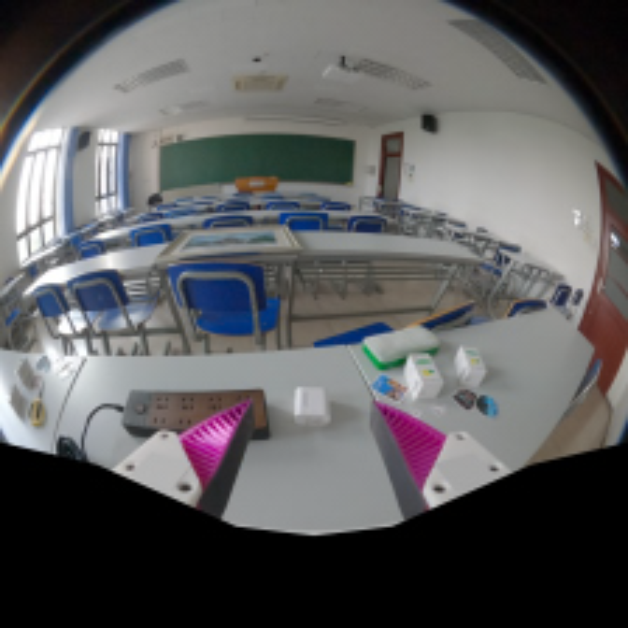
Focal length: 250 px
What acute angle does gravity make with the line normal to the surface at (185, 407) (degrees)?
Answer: 1 degree
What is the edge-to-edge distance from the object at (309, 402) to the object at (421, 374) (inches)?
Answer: 5.7 in
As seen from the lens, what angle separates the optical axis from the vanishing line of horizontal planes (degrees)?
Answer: 31 degrees
